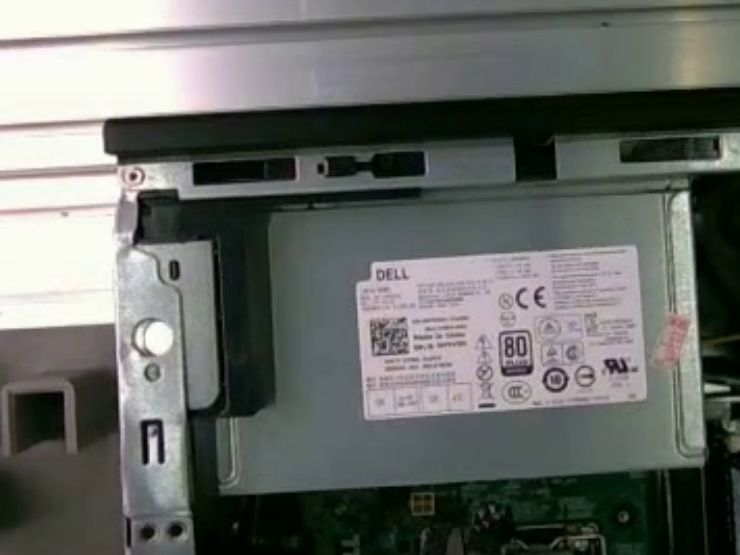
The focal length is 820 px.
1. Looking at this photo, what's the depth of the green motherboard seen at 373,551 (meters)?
About 0.367 m from the camera.
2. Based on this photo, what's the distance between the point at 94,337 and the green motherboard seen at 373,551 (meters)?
~0.158 m
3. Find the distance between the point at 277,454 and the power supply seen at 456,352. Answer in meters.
About 0.055 m, straight-line.
